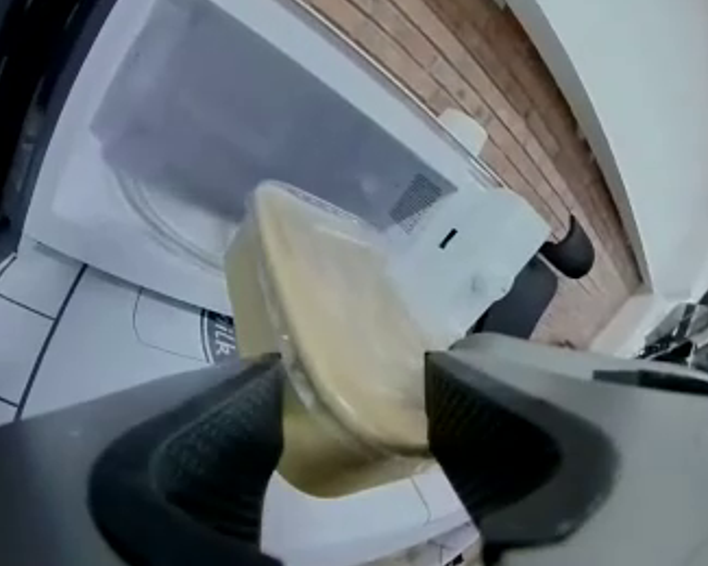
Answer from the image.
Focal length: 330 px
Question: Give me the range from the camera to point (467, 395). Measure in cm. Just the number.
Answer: 8.2

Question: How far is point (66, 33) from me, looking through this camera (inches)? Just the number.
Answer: 3.6

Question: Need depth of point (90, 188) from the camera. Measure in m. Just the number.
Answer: 0.214

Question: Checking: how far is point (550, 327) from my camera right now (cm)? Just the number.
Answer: 177.0

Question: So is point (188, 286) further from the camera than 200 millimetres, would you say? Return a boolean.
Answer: true

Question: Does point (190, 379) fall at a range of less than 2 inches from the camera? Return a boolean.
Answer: false

